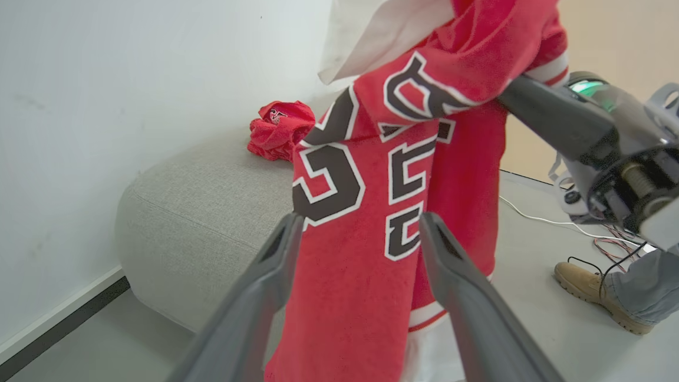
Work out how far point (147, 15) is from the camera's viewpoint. 528 mm
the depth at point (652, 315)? 624 mm
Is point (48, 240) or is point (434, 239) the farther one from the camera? Point (48, 240)
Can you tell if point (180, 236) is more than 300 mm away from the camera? Yes
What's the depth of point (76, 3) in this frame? 429 mm
